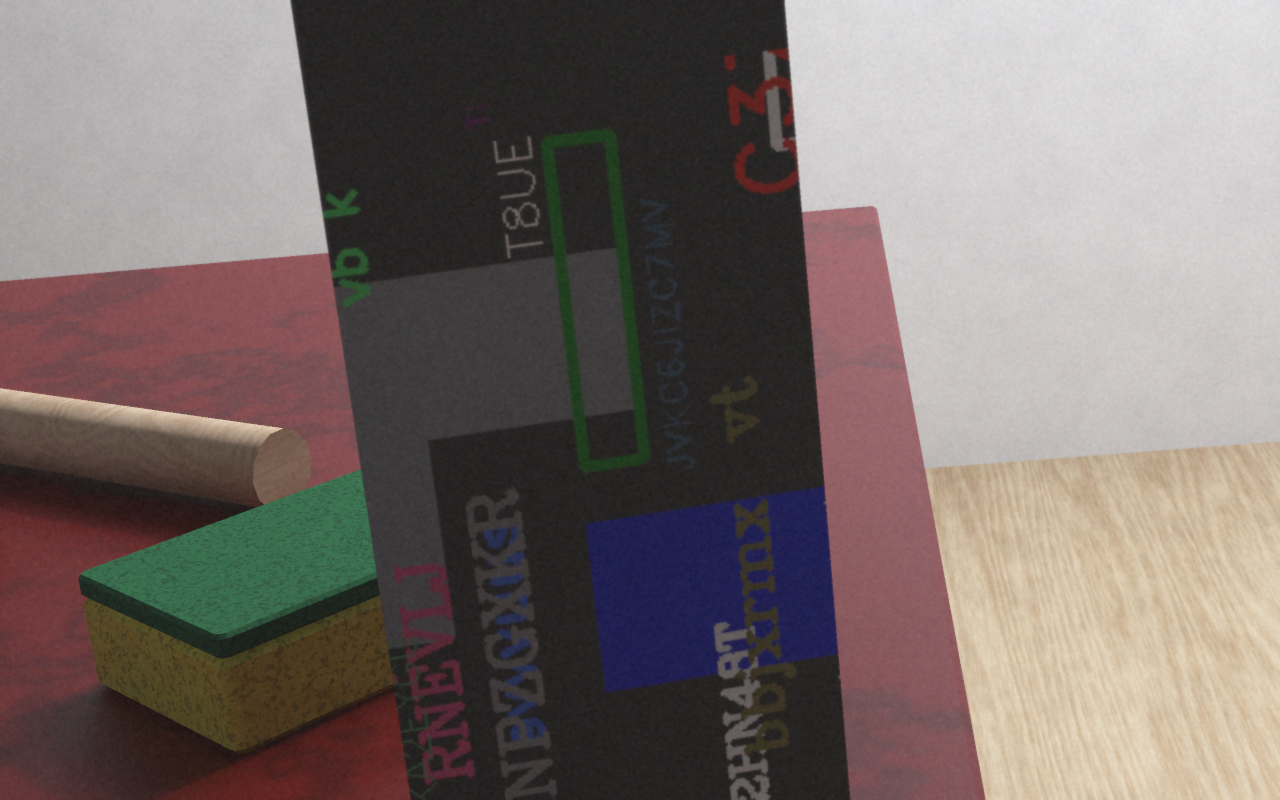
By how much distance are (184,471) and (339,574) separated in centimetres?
15.6

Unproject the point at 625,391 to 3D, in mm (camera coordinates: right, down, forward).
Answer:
(-2, -1, 279)

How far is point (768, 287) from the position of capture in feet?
0.914

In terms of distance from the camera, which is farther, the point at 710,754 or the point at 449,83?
the point at 710,754

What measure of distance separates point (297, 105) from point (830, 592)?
2601 millimetres

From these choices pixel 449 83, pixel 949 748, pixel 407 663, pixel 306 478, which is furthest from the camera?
pixel 306 478

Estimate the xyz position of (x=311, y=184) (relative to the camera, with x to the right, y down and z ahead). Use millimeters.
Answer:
(-427, -280, 2850)

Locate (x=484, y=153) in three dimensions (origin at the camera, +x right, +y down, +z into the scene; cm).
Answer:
(-1.9, -3.0, 26.8)

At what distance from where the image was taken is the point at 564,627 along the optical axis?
287 millimetres

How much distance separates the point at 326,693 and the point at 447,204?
26.8 centimetres

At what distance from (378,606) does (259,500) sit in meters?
0.137

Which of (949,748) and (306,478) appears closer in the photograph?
(949,748)

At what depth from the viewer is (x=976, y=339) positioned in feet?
9.390

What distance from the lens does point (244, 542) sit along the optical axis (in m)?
0.549

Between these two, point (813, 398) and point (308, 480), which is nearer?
point (813, 398)

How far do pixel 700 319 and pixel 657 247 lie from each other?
1.1 cm

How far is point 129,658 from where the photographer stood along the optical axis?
530mm

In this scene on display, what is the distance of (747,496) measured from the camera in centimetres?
28.6

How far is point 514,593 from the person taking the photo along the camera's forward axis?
0.934 ft

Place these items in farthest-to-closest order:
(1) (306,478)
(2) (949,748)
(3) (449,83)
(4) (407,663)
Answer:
(1) (306,478)
(2) (949,748)
(4) (407,663)
(3) (449,83)

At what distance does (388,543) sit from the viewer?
0.280 metres

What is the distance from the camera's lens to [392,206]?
0.268m
